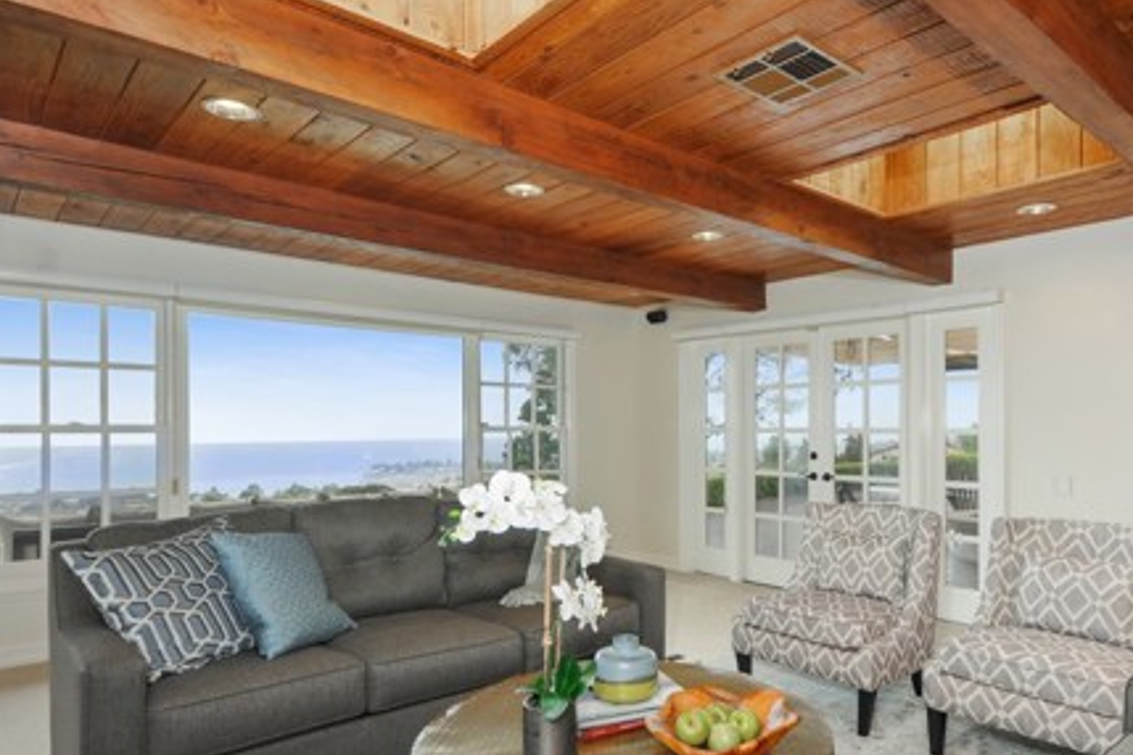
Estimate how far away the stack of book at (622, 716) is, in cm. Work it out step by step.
Opposite edges: (577, 719), (679, 689)
Actual size ≈ 27.8 cm
Size in pixels = √((679 − 577)² + (719 − 689)²) = 106 px
Focal length ≈ 760 px
Distance = focal length × actual size / size in pixels = 760 × 27.8 / 106 = 199.3 cm
